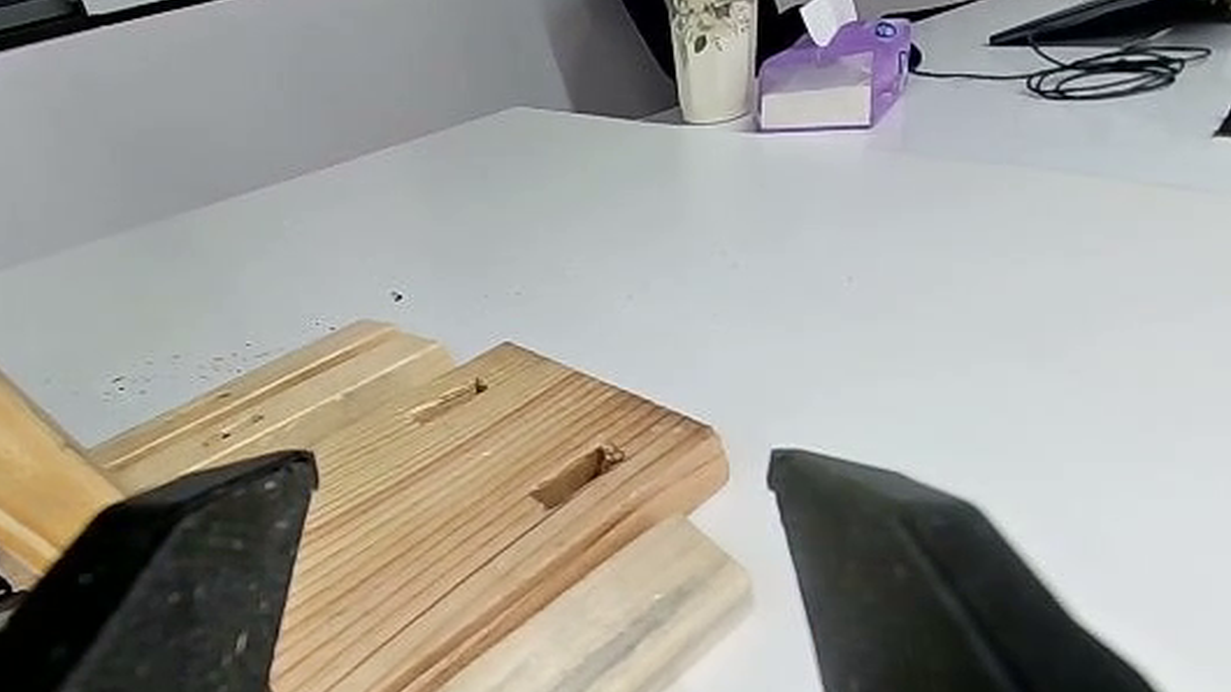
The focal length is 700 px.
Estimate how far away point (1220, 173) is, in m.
0.389
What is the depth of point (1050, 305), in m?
0.313
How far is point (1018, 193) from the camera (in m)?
0.419
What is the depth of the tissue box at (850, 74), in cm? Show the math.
Physical span ≈ 13.3 cm
Endpoints: (761, 78), (907, 73)
Span in the image = √((907 - 761)² + (78 - 73)²) = 146 px
Distance from the camera = focal length × physical span / span in the image = 700 × 13.3 / 146 = 63.8 cm
